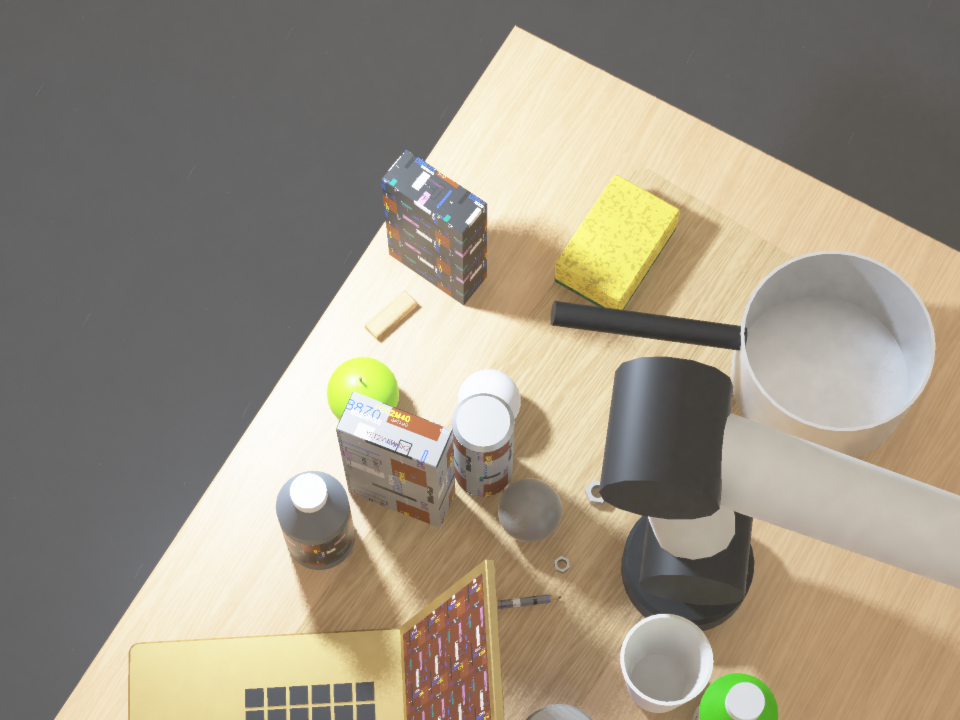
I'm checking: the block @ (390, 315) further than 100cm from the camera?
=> yep
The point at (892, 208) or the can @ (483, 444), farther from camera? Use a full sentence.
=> Seen from the camera, of the point at (892, 208) and the can @ (483, 444) the further one is the point at (892, 208).
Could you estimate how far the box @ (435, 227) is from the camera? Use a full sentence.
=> The estimated depth of the box @ (435, 227) from the camera is 174cm.
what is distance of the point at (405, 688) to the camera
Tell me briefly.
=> Measured from the camera, the point at (405, 688) is 171cm away.
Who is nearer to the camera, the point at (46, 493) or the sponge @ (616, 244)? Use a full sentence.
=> In the comparison between the point at (46, 493) and the sponge @ (616, 244), the closer to the camera is the sponge @ (616, 244).
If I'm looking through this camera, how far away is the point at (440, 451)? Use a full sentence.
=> Looking through the camera, the point at (440, 451) is about 162cm away.
